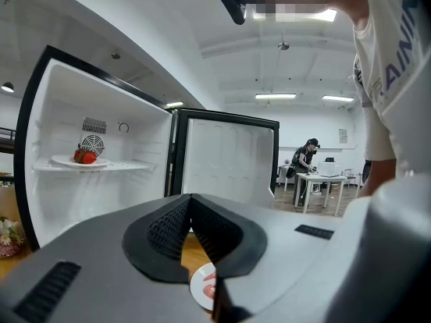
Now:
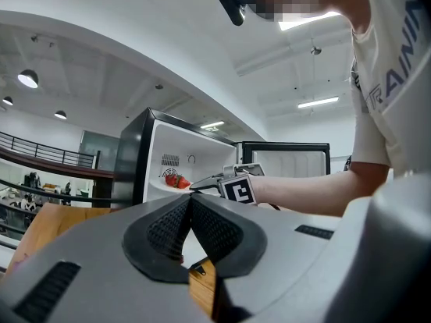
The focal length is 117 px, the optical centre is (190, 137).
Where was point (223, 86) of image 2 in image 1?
[184, 64]
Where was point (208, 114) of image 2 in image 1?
[168, 93]
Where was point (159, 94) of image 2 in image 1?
[115, 64]
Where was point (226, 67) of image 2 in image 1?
[191, 45]
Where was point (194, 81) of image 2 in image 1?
[151, 52]
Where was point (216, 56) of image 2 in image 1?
[183, 32]
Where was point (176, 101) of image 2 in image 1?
[134, 75]
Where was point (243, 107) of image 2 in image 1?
[202, 89]
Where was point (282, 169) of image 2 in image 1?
[222, 142]
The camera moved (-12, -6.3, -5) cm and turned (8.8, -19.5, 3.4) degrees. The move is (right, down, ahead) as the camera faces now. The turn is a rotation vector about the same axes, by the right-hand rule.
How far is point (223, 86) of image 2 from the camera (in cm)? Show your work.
In image 1: (184, 64)
Lens distortion: too large to triangulate
Depth by eye ≈ 212.0 cm
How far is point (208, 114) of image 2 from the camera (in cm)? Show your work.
In image 1: (168, 93)
Lens distortion: small
With the camera's turn undone = (168, 93) rotated by (-8.8, 19.5, -3.4) degrees = (206, 113)
Parallax in x = 206 - 208 = -2 px, too small to triangulate
Depth by eye ≈ 431.8 cm
